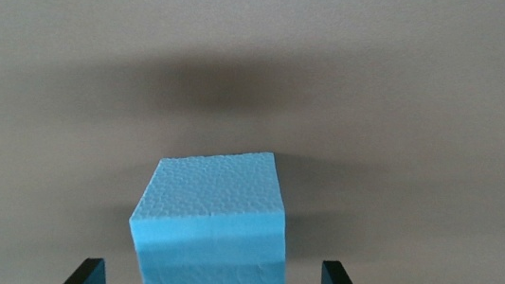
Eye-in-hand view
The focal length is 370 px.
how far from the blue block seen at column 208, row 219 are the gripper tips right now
4.2 centimeters.
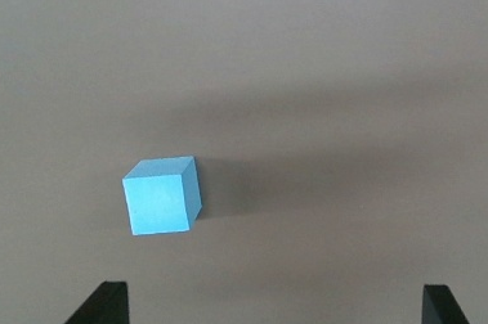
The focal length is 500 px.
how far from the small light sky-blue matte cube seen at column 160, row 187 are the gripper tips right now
35.9 centimeters.
